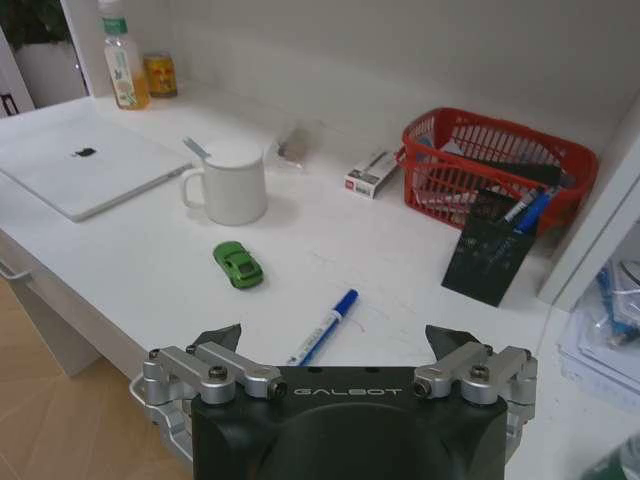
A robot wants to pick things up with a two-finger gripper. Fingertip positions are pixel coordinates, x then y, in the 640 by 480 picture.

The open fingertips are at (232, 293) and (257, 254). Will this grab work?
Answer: Yes

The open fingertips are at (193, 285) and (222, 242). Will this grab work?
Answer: No

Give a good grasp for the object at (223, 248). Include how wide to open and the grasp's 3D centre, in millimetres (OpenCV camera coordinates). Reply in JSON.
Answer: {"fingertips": [[215, 274], [258, 257]], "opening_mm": 58, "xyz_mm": [-98, 27, 489]}

